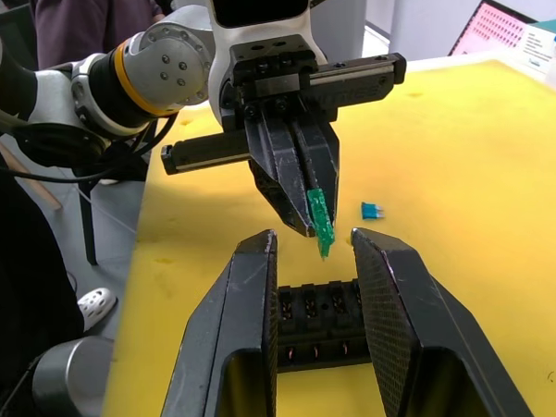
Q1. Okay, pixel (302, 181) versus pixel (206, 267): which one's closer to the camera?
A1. Pixel (302, 181) sits closer.

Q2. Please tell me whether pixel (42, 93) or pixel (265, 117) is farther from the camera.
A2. Pixel (42, 93) is farther.

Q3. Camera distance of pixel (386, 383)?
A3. Around 7.4 centimetres.

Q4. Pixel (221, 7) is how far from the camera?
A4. The depth is 15.1 centimetres.

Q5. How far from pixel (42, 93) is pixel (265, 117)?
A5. About 24.0 centimetres apart.

